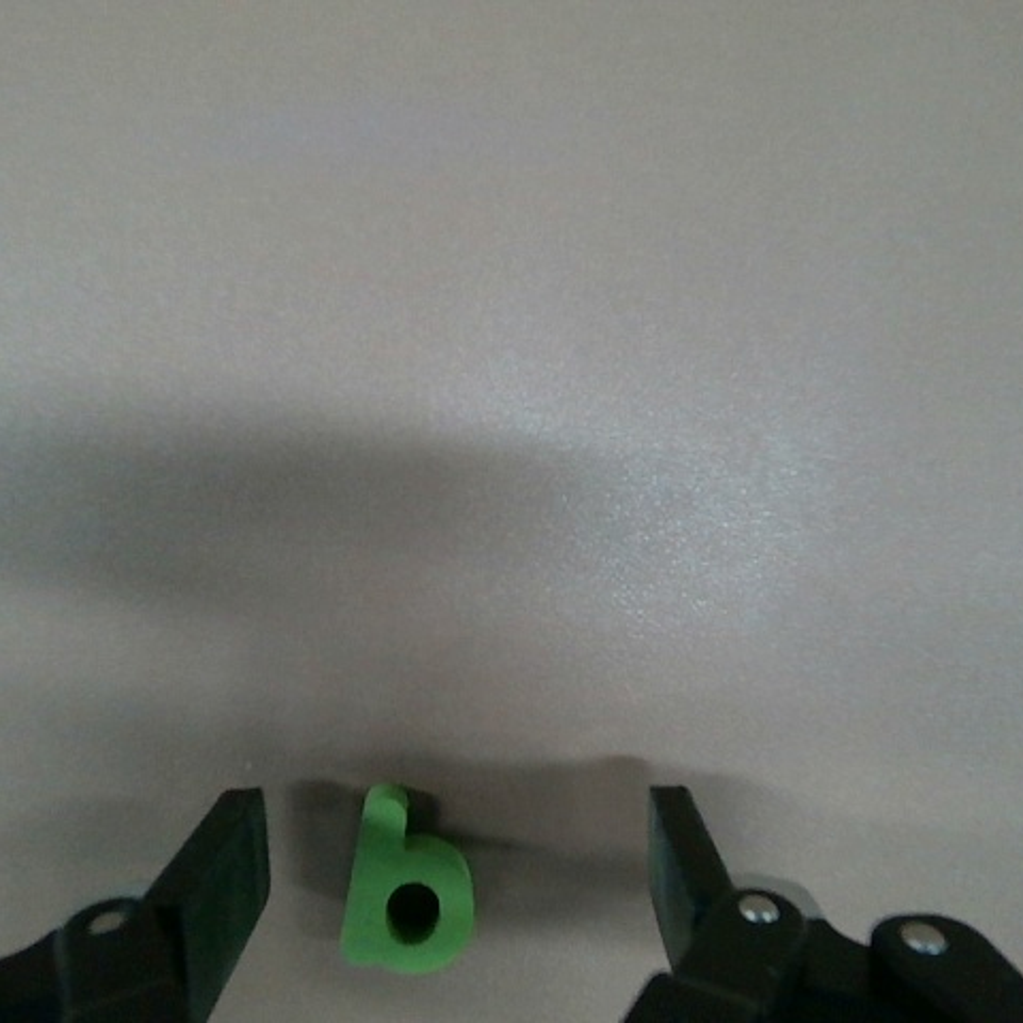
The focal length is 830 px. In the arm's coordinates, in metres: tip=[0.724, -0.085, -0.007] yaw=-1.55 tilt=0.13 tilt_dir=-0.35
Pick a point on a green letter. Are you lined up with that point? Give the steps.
Green letter: at (406, 906)
Spot straight below the gripper: (457, 815)
Offset right in the image ~ -0.010 m
Offset up in the image ~ -0.016 m
Image right, in the arm's axes = (cos(yaw), sin(yaw)) = (cos(-1.55), sin(-1.55)) = (0.021, -1.000)
Image up, in the arm's axes = (-sin(yaw), cos(yaw)) = (1.000, 0.021)
Move = offset right * image right + offset up * image up = -0.010 * (0.021, -1.000) + (-0.016) * (1.000, 0.021) = (-0.016, 0.010) m
New position = tip + move = (0.724, -0.085) + (-0.016, 0.010) = (0.708, -0.075) m
Length of the move = sqrt((-0.016)**2 + 0.010**2) = 0.019 m
Lined up (within 0.02 m)? 0.019 < 0.02, so yes
